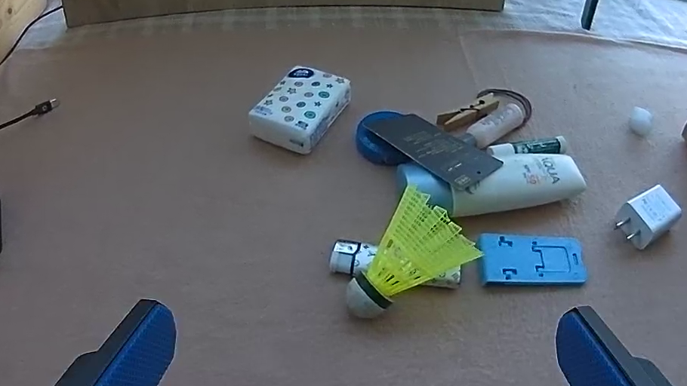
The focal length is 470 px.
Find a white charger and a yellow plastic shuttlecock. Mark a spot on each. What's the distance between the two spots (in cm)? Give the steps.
White charger: pixel (651, 213), depth ≈ 30.0 cm
Yellow plastic shuttlecock: pixel (420, 244), depth ≈ 25.8 cm
Offset across the image ≈ 18.2 cm
Depth offset = 30.0 - 25.8 = 4.2 cm
Total distance = √(offset across the image² + depth offset²) = √(18.2² + 4.2²) = 18.7 cm
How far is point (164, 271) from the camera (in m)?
0.280
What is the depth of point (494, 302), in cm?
27.7
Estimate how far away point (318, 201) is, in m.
0.325
